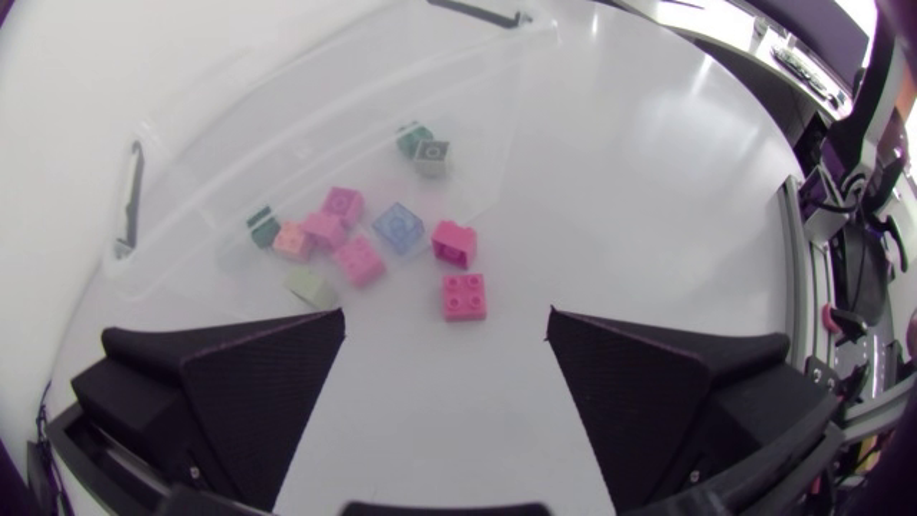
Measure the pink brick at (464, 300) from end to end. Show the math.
True span: about 3.4 cm
Endpoints: (464, 275), (464, 320)
Apparent span = 320 - 275 = 45 px
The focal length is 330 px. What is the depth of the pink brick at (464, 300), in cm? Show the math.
Depth = focal length * true span / apparent span = 330 * 3.4 / 45 = 24.9 cm
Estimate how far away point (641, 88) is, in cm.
40.8
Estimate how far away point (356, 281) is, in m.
0.255
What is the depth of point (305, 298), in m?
0.219
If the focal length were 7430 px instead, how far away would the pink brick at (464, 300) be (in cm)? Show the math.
Depth = focal length * true span / apparent span = 7430 * 3.4 / 45 = 561.4 cm
